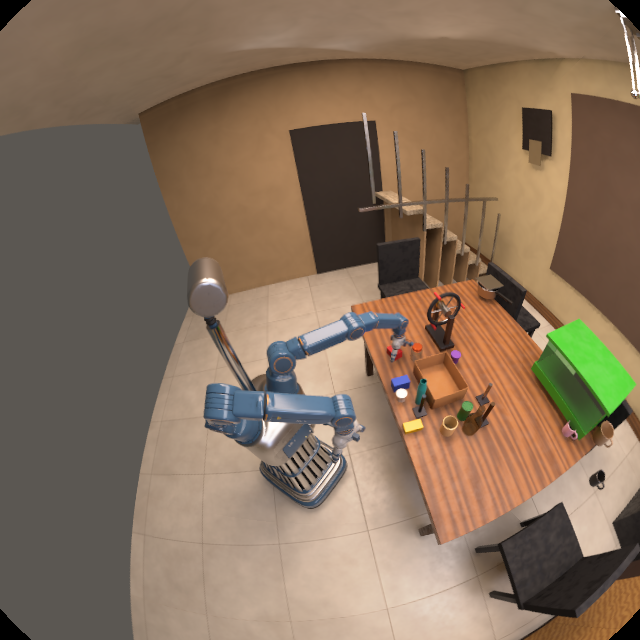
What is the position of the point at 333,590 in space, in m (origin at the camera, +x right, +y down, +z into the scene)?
(0.084, 1.676, 0.980)

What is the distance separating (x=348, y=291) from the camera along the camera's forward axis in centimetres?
337.8

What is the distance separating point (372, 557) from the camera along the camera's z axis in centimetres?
113.1

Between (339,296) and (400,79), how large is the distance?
10.148 feet

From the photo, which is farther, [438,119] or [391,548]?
[438,119]

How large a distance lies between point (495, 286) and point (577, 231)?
1.45 meters

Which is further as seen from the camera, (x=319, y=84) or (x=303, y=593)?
(x=319, y=84)

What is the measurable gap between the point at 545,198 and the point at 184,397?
451.9 centimetres

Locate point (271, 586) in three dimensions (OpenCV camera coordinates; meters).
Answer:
(-0.314, 1.723, 1.022)

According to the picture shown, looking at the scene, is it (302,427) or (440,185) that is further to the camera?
(440,185)

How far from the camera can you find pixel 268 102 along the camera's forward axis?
7.450ft

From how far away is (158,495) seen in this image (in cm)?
155.7

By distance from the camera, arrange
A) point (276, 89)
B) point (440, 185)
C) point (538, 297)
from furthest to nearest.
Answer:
point (440, 185) > point (538, 297) > point (276, 89)

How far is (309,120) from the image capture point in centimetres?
249.2

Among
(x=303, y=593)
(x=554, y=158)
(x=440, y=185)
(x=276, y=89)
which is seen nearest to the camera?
(x=303, y=593)

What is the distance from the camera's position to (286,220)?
10.762 feet

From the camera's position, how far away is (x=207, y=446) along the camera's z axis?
193.5cm

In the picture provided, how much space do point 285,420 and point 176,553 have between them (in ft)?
6.22

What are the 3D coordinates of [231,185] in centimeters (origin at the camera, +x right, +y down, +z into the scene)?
(-111.9, -170.1, 285.5)

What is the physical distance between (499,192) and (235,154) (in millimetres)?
3462

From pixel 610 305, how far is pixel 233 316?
4415 mm

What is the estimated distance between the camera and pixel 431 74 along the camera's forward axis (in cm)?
212.3

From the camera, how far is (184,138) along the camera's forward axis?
2.33m
